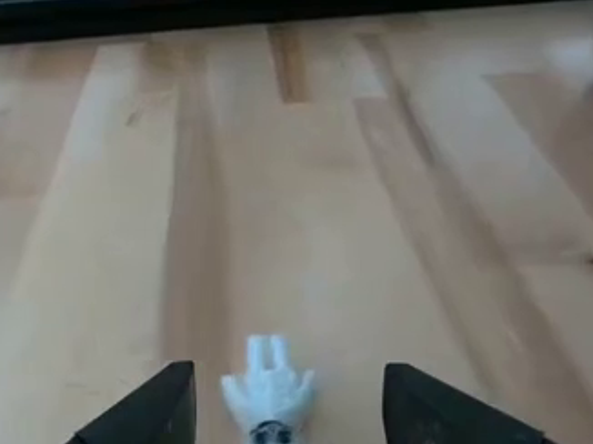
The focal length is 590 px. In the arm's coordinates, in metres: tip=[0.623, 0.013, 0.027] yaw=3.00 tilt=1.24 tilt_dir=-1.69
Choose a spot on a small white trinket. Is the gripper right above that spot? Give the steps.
Small white trinket: pixel (270, 415)
Spot straight below the gripper: (293, 429)
Offset right in the image ≈ -0.005 m
Offset up in the image ≈ 0.003 m
Image right, in the arm's axes = (cos(yaw), sin(yaw)) = (cos(3.00), sin(3.00)) = (-0.990, 0.141)
Image up, in the arm's axes = (-sin(yaw), cos(yaw)) = (-0.141, -0.990)
Move = offset right · image right + offset up · image up = -0.005 · (-0.990, 0.141) + 0.003 · (-0.141, -0.990) = (0.005, -0.004) m
New position = tip + move = (0.623, 0.013) + (0.005, -0.004) = (0.628, 0.009) m
Distance to move = √(0.005² + (-0.004)²) = 0.006 m
Lined up (within 0.02 m)? 0.006 < 0.02, so yes
